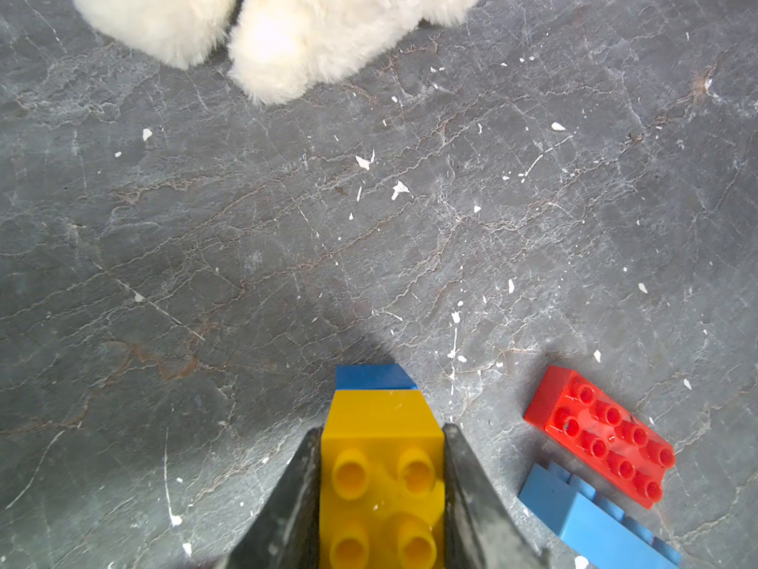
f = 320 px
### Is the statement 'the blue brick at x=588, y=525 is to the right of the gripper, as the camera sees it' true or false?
true

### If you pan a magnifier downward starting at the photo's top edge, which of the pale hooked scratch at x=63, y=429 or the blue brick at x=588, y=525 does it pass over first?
the pale hooked scratch

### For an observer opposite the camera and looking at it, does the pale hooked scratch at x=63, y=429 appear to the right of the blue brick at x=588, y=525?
yes

